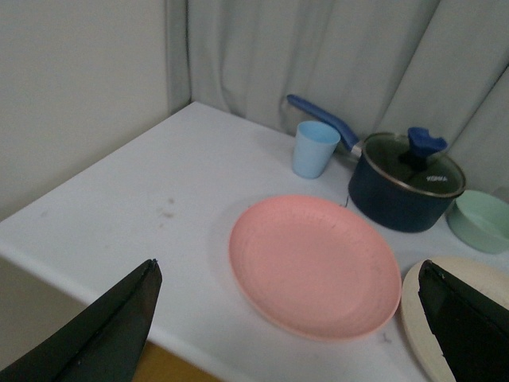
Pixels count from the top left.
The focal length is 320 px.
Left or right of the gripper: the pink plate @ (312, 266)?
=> right
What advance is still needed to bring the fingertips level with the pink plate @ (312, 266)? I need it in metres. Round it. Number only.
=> 0.24
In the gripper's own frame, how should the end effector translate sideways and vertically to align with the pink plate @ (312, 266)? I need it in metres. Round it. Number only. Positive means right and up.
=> (0.07, -0.23)
